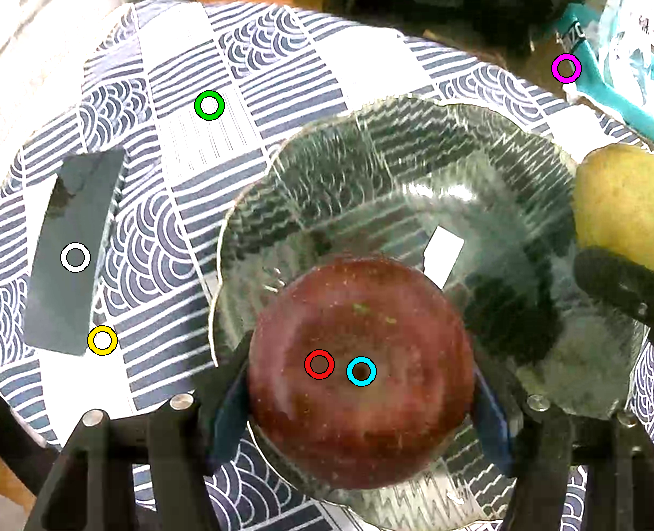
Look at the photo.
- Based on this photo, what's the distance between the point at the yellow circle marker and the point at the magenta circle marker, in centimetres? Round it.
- ~65 cm
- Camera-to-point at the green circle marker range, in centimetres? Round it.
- ~23 cm
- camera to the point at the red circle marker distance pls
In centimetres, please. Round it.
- ~8 cm
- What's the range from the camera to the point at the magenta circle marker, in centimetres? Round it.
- ~34 cm
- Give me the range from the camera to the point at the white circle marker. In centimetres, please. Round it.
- ~19 cm
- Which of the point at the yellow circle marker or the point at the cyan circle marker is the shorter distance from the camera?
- the point at the cyan circle marker
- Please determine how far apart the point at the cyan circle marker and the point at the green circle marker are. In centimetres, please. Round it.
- ~24 cm
